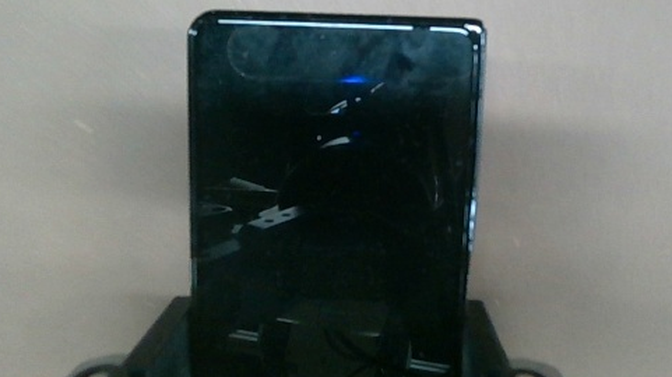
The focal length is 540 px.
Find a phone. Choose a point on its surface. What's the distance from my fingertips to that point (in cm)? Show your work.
Where the fingertips would meet: at (332, 321), depth ~ 16.4 cm
Phone: at (334, 123), depth ~ 12.9 cm
Ahead = object depth - fingertip depth = 12.9 - 16.4 = -3.5 cm
Right of the fingertips ~ 0.3 cm
Down from the fingertips ~ -6.0 cm
Straight-line distance = sqrt(ahead**2 + right**2 + down**2) = sqrt((-3.5)**2 + 0.3**2 + (-6.0)**2) = 7.0 cm
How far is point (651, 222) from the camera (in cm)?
17.7
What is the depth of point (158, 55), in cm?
17.0
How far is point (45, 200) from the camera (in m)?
0.173
